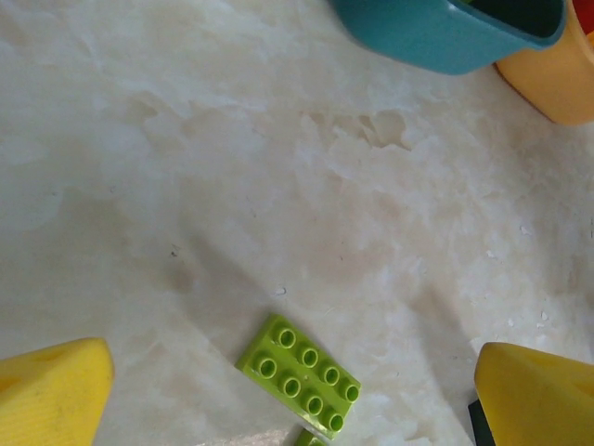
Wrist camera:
the lime green lego at <281, 360> vs the orange tub at <553, 78> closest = lime green lego
width of the lime green lego at <281, 360> (inches) = 1.2
Distance (the orange tub at <553, 78>, the lime green lego at <281, 360>) (inches) = 11.8
